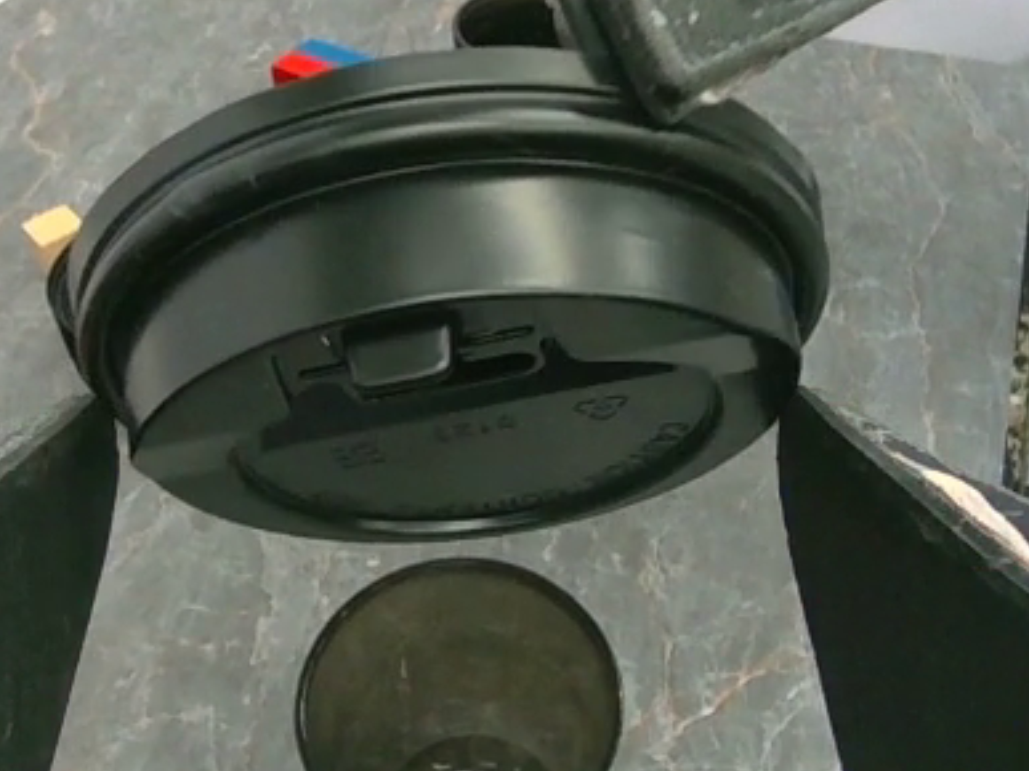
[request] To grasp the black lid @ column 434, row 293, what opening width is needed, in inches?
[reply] 3.2 inches
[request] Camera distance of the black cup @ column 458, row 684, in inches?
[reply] 14.6 inches
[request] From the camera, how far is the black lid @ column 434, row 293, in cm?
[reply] 9.9 centimetres
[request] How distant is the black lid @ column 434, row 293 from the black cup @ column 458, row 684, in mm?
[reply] 301 millimetres
